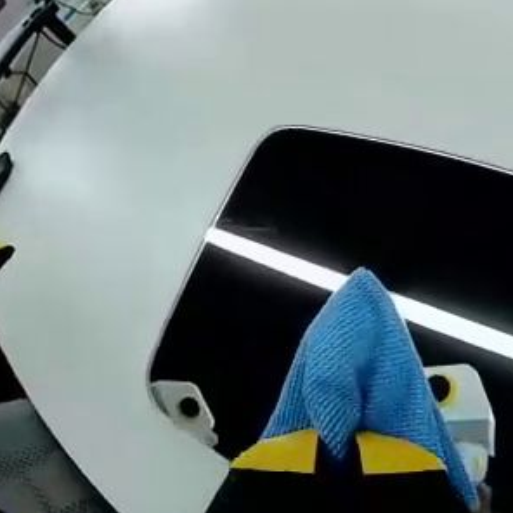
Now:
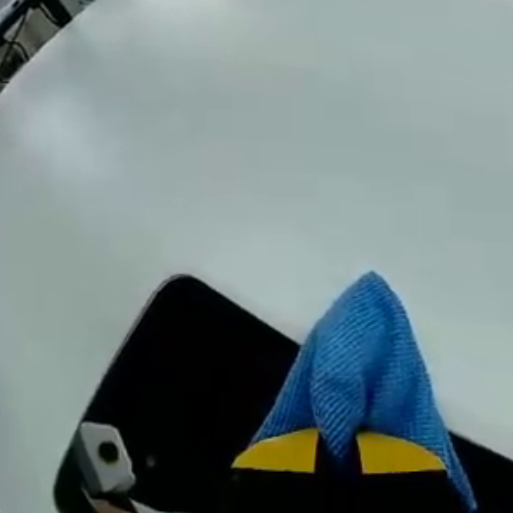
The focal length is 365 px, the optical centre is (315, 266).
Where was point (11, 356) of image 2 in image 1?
[91, 275]
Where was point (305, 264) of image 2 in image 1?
[383, 103]
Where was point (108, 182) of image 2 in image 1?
[180, 105]
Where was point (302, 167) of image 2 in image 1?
[358, 51]
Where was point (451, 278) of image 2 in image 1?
[497, 93]
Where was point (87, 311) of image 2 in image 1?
[180, 196]
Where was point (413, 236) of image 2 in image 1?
[459, 74]
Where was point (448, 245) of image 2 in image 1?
[486, 76]
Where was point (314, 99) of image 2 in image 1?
[351, 13]
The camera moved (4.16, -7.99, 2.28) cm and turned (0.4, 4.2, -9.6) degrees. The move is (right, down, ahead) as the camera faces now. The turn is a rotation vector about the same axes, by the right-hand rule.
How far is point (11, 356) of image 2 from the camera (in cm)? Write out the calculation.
Same point in image 1: (91, 275)
Lens distortion: too large to triangulate
Depth ≈ 17.8 cm
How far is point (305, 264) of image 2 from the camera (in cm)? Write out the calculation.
Same point in image 1: (383, 103)
Lens distortion: too large to triangulate
Depth ≈ 16.2 cm
